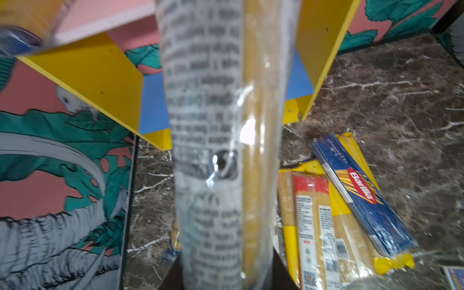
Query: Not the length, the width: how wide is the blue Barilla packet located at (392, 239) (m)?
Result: Approximately 0.077 m.
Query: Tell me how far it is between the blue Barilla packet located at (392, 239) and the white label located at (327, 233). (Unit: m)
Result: Approximately 0.118 m.
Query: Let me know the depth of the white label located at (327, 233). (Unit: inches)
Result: Approximately 14.8 in.
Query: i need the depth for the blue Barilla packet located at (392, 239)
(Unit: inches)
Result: Approximately 13.4 in.
